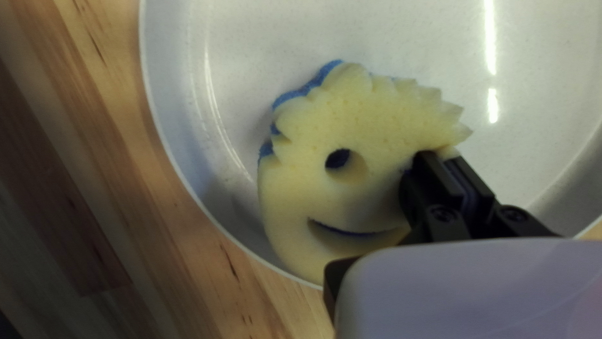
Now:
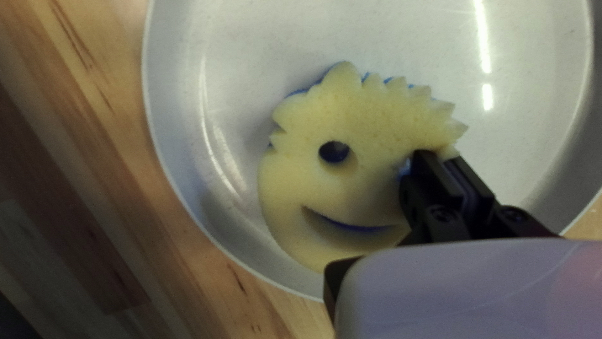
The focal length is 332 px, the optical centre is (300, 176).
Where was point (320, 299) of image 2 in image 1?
[318, 288]
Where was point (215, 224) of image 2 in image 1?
[209, 195]
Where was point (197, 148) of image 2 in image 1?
[193, 109]
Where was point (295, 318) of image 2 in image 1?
[290, 309]
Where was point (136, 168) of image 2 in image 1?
[124, 129]
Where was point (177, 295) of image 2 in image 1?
[162, 278]
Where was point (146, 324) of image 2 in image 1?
[126, 309]
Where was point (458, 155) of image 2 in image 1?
on the gripper
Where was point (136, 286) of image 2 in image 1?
[117, 265]
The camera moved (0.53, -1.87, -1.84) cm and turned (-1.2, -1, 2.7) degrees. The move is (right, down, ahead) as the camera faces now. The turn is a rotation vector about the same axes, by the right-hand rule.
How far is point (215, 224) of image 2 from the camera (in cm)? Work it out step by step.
In image 1: (209, 195)
Lens distortion: small
Without the rotation = (209, 195) rotated by (1.2, 1, -2.7) degrees = (216, 192)
Shift in y = 192 − 224 = -32 px
Pixels from centre = 192 − 176 = 16 px
Depth = (focal length × move down − pixels from centre × move ahead) / shift = (332 × (-1.87) − 16 × (-1.84)) / (-32) = (-620.84 − (-29.44)) / (-32) = -591.4 / (-32) = 18.5 cm
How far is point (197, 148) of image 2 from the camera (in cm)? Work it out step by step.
In image 1: (193, 109)
Lens distortion: small
Without the rotation = (193, 109) rotated by (1.2, 1, -2.7) degrees = (196, 107)
Shift in y = 107 − 148 = -41 px
Pixels from centre = 107 − 176 = -69 px
Depth = (focal length × move down − pixels from centre × move ahead) / shift = (332 × (-1.87) − (-69) × (-1.84)) / (-41) = (-620.84 − 126.96) / (-41) = -747.8 / (-41) = 18.2 cm
